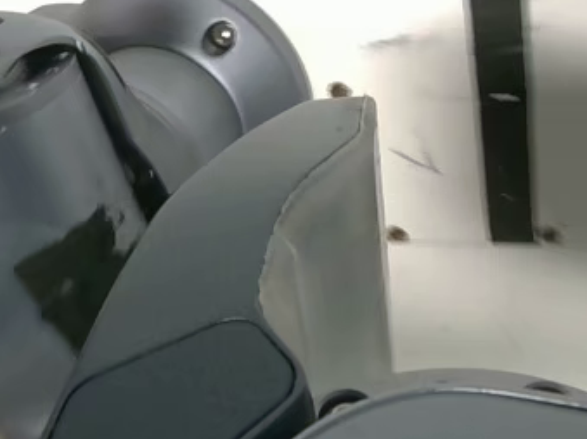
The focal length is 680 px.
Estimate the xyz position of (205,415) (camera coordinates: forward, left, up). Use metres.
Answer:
(0.068, 0.008, -0.019)

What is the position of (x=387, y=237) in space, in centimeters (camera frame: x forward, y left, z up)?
(29.7, -4.1, -0.8)

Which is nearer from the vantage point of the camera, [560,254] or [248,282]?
[248,282]

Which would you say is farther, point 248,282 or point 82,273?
point 82,273

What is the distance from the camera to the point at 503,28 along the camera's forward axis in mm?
225

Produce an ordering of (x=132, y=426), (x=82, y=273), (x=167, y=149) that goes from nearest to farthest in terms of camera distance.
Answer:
(x=132, y=426), (x=82, y=273), (x=167, y=149)

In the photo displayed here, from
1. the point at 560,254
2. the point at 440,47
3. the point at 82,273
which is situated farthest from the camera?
the point at 560,254

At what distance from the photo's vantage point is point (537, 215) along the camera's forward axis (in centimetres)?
26.6

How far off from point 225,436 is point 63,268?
13.3cm

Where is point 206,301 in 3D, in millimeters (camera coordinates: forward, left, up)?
(80, 10, -9)

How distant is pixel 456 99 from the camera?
0.810 ft

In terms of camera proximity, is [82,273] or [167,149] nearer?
[82,273]

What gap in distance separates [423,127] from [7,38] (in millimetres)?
147

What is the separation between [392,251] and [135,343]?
232mm

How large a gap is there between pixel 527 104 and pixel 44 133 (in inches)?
6.39

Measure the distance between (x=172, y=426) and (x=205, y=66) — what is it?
194 millimetres

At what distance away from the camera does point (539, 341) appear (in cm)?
30.5

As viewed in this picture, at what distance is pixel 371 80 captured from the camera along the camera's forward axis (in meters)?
0.254

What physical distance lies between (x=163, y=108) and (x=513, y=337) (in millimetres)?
191

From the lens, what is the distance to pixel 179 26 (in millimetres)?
244

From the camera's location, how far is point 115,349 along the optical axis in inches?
3.04

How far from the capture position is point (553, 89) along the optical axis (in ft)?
0.763

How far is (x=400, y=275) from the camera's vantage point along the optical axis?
12.15 inches
